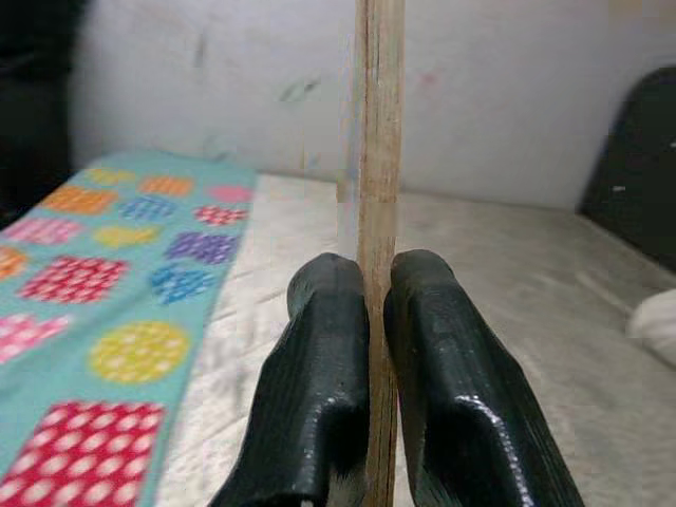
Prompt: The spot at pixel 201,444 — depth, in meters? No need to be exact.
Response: Its depth is about 0.50 m.

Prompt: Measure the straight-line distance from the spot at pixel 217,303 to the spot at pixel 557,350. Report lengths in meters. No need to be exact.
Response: About 0.63 m.

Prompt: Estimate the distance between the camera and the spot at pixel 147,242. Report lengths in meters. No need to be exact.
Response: It's 0.89 m away.

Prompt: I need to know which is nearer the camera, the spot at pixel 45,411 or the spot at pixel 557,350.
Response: The spot at pixel 45,411 is closer to the camera.

